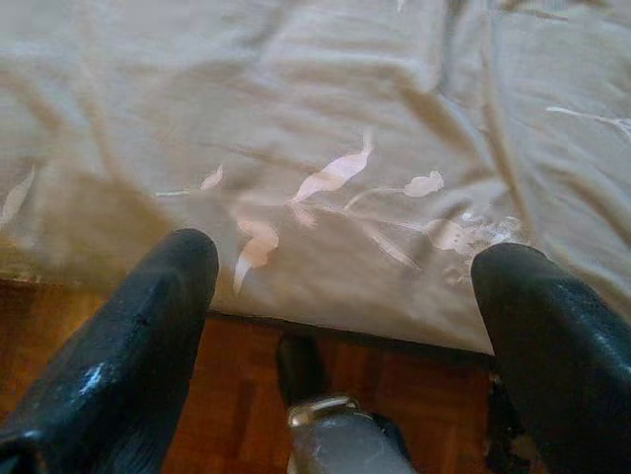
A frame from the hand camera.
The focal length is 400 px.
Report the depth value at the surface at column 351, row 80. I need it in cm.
28.7
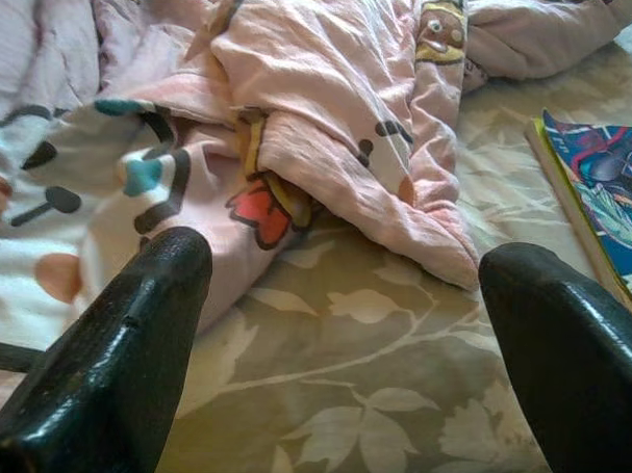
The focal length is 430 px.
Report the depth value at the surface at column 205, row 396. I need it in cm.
23.1
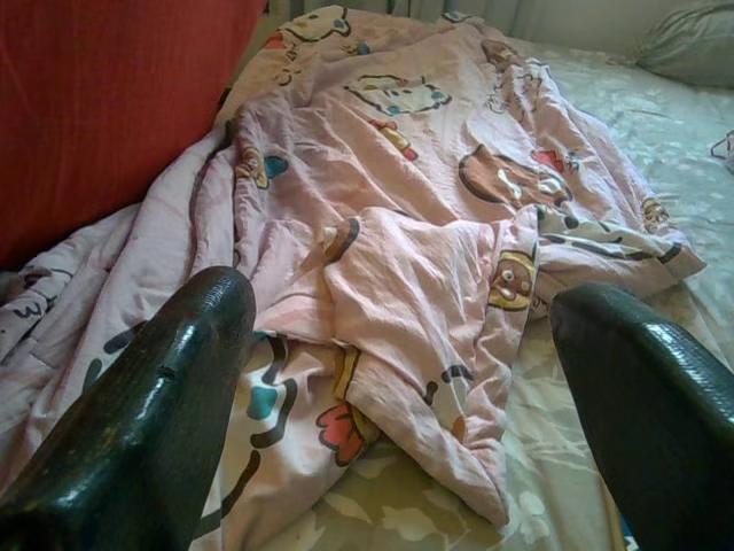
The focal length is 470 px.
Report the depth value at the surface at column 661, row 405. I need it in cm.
6.7
